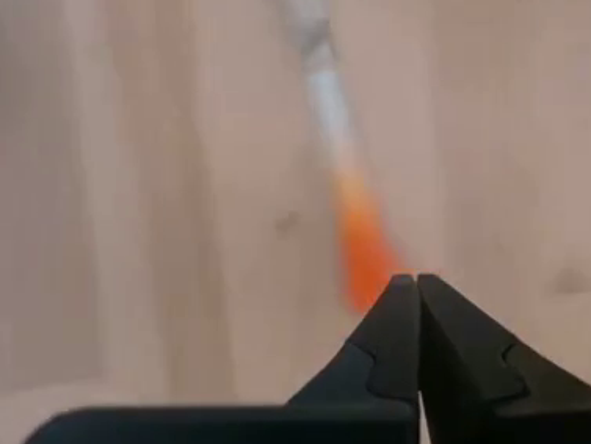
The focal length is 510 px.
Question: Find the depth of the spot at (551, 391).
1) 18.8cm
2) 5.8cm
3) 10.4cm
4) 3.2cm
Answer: 2

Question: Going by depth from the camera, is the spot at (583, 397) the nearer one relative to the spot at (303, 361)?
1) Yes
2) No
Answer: 1

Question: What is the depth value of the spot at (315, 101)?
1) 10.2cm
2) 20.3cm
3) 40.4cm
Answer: 2

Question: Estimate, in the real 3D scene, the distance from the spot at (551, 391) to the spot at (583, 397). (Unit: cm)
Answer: 0.4cm

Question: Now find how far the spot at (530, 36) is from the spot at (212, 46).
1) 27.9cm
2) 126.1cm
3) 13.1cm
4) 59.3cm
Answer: 3

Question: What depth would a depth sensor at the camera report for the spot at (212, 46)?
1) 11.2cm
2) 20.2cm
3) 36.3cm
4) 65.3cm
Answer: 2

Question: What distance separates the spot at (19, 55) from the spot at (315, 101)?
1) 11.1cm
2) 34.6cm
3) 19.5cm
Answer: 1

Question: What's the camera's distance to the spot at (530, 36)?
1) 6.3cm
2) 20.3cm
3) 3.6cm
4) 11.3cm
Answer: 2

